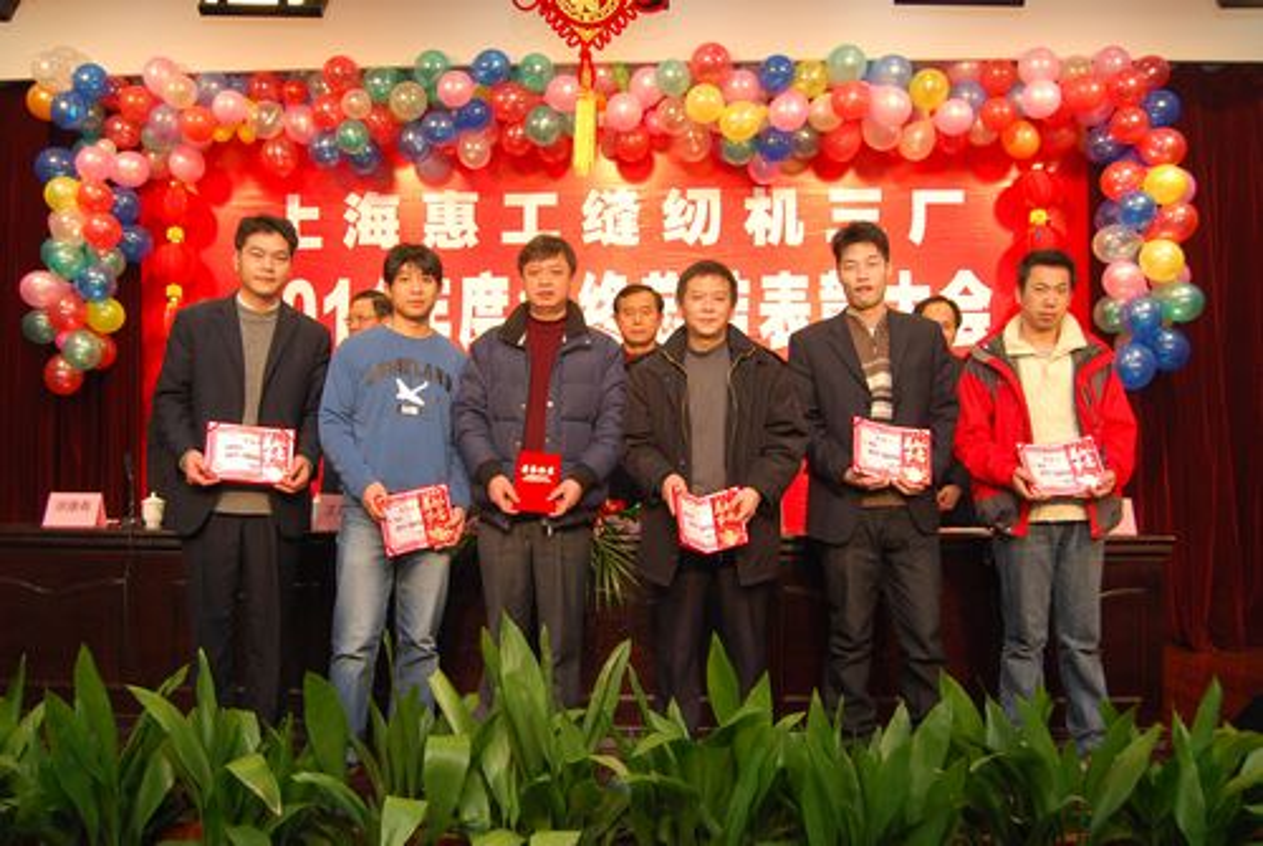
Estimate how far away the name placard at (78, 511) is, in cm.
385.0
